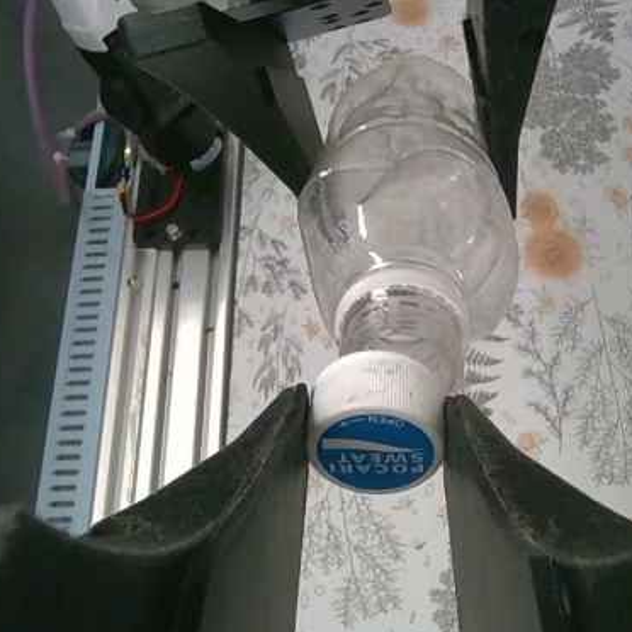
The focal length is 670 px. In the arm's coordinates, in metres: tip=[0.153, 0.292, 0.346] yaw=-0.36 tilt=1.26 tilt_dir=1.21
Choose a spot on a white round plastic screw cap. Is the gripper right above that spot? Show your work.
White round plastic screw cap: at (378, 435)
Where the gripper would land: (377, 407)
Offset right in the picture ≈ 0.000 m
Offset up in the picture ≈ -0.009 m
Picture right, in the arm's axes = (cos(yaw), sin(yaw)) = (cos(-0.36), sin(-0.36)) = (0.936, -0.352)
Picture up, in the arm's axes = (-sin(yaw), cos(yaw)) = (0.352, 0.936)
Move = offset right · picture right + offset up · picture up = 0.000 · (0.936, -0.352) + (-0.009) · (0.352, 0.936) = (-0.003, -0.008) m
New position = tip + move = (0.153, 0.292) + (-0.003, -0.008) = (0.150, 0.284) m
Distance to move = √((-0.003)² + (-0.008)²) = 0.009 m
Lined up (within 0.02 m)? 0.009 < 0.02, so yes
